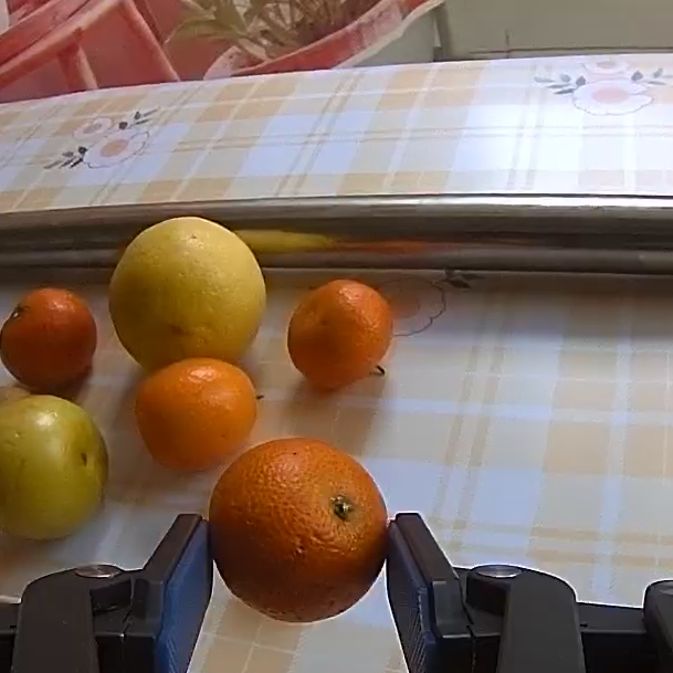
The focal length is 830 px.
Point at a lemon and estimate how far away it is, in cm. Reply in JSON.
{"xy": [186, 290], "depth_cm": 26.7}
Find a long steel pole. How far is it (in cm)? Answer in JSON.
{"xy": [505, 230], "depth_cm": 27.9}
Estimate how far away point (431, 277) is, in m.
0.31
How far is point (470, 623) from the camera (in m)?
0.10
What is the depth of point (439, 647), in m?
0.09
